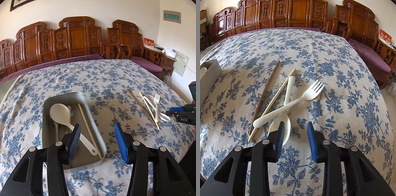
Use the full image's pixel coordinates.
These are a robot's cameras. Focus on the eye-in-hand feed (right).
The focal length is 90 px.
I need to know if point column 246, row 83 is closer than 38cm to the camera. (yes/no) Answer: Yes.
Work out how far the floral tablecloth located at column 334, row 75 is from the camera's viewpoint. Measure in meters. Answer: 0.229m.
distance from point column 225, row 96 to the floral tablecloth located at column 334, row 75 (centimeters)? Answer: 28.0cm.
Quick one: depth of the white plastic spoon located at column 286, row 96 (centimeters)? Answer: 17.4cm.
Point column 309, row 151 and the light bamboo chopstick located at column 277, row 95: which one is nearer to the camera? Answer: Point column 309, row 151.
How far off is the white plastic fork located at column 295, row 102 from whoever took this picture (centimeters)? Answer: 16.6cm.
